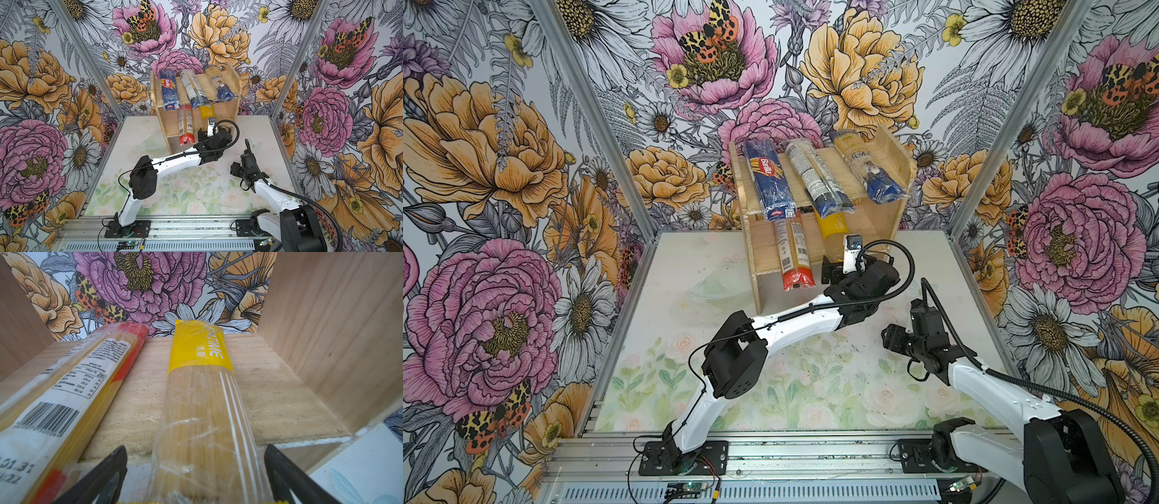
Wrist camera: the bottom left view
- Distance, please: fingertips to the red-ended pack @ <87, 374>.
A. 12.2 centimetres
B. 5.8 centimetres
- A.
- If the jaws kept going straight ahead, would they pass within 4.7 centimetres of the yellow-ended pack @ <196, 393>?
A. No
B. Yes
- B.
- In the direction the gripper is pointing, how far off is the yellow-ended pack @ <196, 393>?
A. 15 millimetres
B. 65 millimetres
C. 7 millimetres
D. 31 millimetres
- D.
